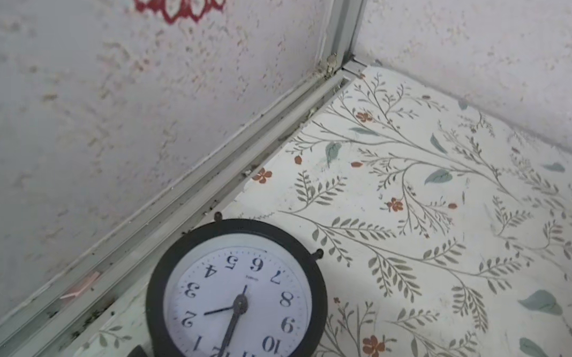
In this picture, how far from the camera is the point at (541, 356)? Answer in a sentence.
From where the picture was taken, the point at (541, 356) is about 8 in away.
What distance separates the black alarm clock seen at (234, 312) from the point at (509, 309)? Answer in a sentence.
Measured point to point, the black alarm clock seen at (234, 312) and the point at (509, 309) are 7 in apart.
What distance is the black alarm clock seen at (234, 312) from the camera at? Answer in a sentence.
From the lens, the black alarm clock seen at (234, 312) is about 7 in away.
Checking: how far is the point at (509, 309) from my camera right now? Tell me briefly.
The point at (509, 309) is at a depth of 9 in.
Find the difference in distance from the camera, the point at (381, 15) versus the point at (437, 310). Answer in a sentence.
The extra depth of the point at (381, 15) over the point at (437, 310) is 9 in.
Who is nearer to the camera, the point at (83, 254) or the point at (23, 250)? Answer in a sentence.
Of the point at (83, 254) and the point at (23, 250), the one in front from the camera's view is the point at (23, 250).
